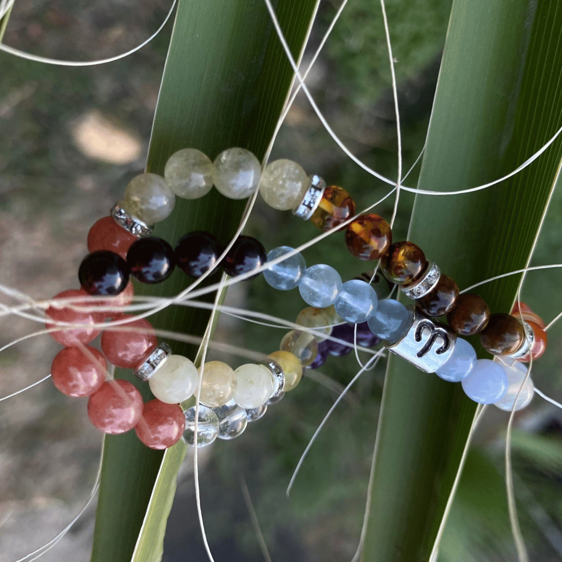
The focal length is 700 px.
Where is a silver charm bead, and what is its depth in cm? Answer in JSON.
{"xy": [424, 342], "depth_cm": 11.2}
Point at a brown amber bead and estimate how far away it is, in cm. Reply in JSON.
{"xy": [368, 237], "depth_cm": 11.1}
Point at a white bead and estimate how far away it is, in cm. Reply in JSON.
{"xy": [236, 173], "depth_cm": 10.4}
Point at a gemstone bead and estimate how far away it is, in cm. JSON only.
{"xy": [115, 407], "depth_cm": 10.5}
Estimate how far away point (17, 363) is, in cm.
12.5
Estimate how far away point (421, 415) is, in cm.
11.8
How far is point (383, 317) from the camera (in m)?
0.114
